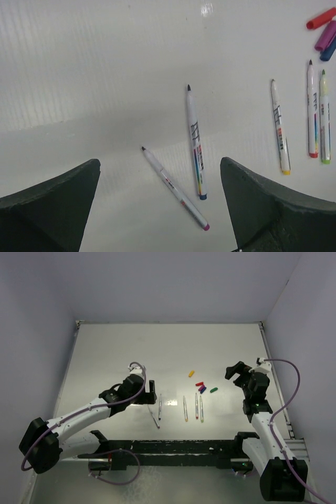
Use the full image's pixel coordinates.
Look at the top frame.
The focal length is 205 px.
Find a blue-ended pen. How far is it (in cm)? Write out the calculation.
Pixel: (194, 144)
Edge pixels: (188, 84), (202, 200)
Span in the image = sqrt((202 - 188)^2 + (200 - 84)^2) = 117 px
Physical span: about 13.4 cm
Depth = focal length * physical span / span in the image = 205 * 13.4 / 117 = 23.5 cm
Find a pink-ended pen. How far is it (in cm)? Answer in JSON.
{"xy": [173, 187], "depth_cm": 23.4}
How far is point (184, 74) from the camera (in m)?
0.223
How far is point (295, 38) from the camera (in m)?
0.259
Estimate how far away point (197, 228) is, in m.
0.253
